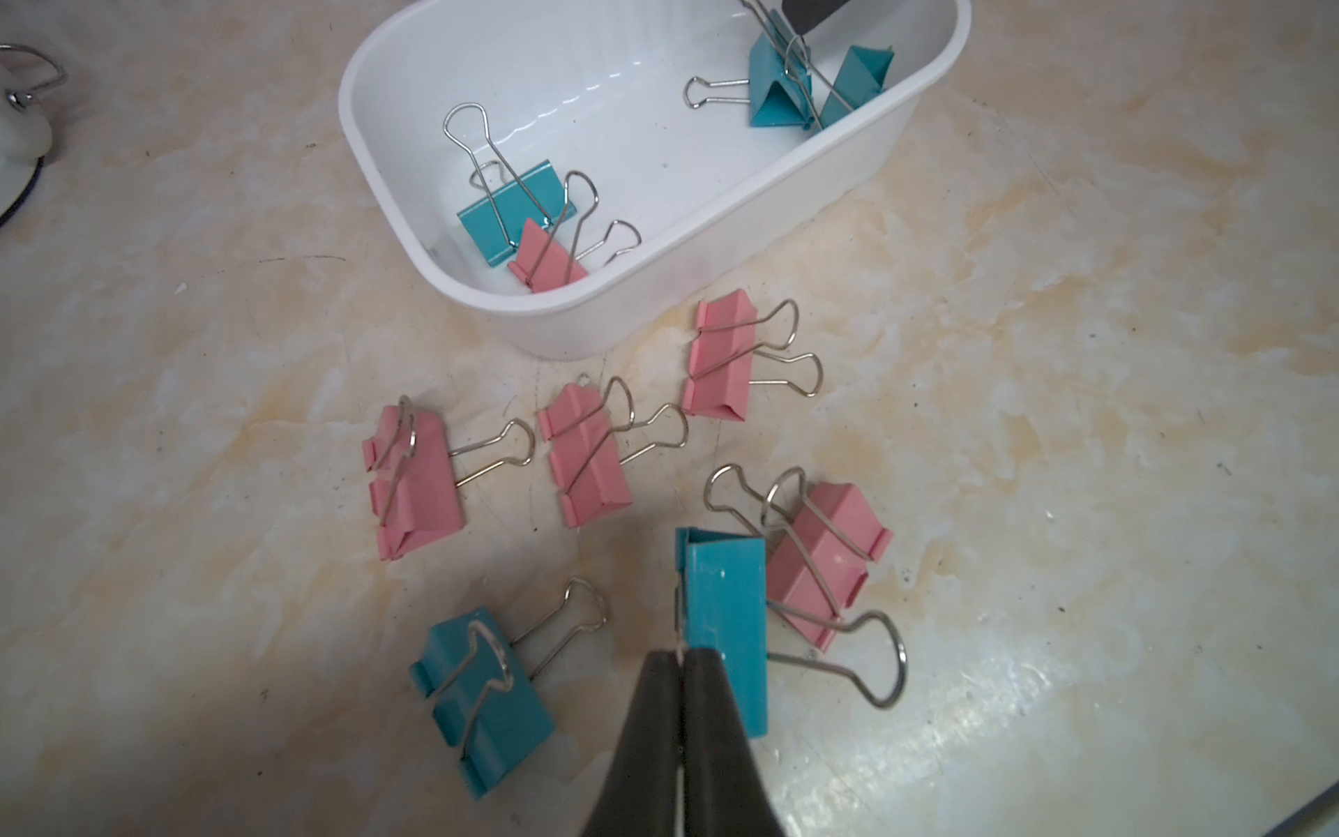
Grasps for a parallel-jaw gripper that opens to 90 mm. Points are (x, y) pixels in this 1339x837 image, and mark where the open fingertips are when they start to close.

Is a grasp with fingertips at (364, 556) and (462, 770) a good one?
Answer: No

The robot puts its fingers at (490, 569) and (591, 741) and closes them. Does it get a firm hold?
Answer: No

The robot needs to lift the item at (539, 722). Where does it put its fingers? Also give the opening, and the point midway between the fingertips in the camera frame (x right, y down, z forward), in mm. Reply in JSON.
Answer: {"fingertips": [[428, 586], [552, 810]], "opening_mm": 86, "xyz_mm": [-69, 93, 169]}

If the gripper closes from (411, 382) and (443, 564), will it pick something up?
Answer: Yes

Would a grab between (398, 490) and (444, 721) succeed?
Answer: No

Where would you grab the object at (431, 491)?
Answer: [[404, 391], [440, 557]]

